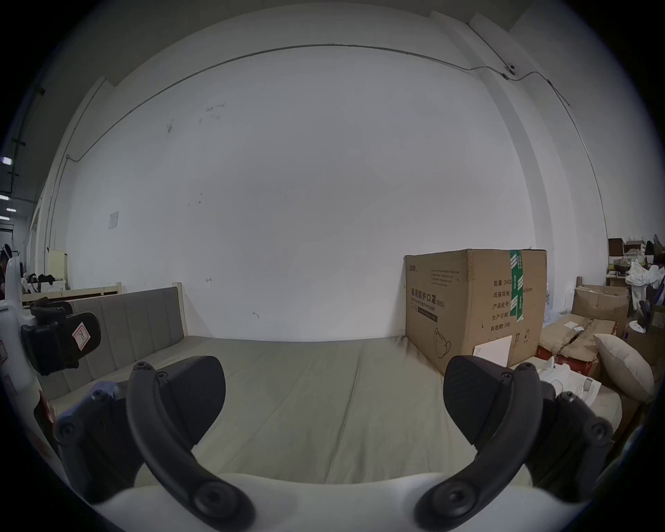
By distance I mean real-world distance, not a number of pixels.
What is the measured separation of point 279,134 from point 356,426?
1.593 meters

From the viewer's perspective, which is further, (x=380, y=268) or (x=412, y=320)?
(x=380, y=268)

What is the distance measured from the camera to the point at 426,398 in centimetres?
50.6

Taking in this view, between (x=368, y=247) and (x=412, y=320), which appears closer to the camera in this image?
(x=412, y=320)

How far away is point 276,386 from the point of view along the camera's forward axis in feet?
2.091

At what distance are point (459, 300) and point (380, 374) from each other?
0.423 m

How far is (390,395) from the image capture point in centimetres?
55.8

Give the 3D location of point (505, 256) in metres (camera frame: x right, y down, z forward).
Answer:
(0.632, -0.036, 0.536)

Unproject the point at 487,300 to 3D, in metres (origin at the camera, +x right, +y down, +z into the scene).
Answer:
(0.534, 0.117, 0.537)

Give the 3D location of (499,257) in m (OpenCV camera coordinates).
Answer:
(0.599, -0.031, 0.536)

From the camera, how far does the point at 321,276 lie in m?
1.148

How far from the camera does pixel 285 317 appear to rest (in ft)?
3.748

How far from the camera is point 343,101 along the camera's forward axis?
3.725ft

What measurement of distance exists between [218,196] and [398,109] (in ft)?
4.798

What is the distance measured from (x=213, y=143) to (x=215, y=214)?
1.995 feet

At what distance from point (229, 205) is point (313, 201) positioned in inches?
22.22

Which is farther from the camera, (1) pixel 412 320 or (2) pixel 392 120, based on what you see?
(2) pixel 392 120

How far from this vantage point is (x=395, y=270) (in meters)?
1.154

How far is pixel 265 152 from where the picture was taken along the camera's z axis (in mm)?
1135

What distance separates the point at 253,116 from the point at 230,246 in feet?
3.327

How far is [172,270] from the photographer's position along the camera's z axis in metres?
1.130
